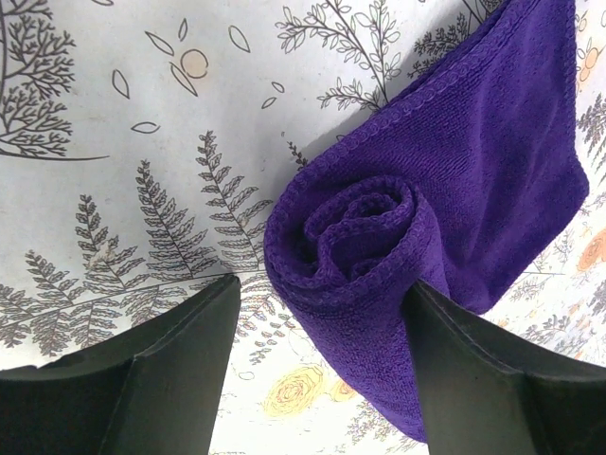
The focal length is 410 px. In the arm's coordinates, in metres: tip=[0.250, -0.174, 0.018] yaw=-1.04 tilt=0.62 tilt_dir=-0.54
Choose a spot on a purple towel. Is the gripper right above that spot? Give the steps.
Purple towel: pixel (443, 193)
Where the gripper would land: (319, 285)
Error right in the image ≈ 0.063 m
Error up in the image ≈ 0.018 m
Image right, in the arm's axes = (cos(yaw), sin(yaw)) = (cos(-1.04), sin(-1.04)) = (0.506, -0.862)
Image up, in the arm's axes = (-sin(yaw), cos(yaw)) = (0.862, 0.506)
Move = error right * image right + error up * image up = 0.063 * (0.506, -0.862) + 0.018 * (0.862, 0.506) = (0.047, -0.045) m
Goal = tip + move = (0.250, -0.174) + (0.047, -0.045) = (0.297, -0.219) m
Distance to move = sqrt(0.047^2 + (-0.045)^2) = 0.065 m
Lined up (within 0.02 m)? 0.065 >= 0.02, so no
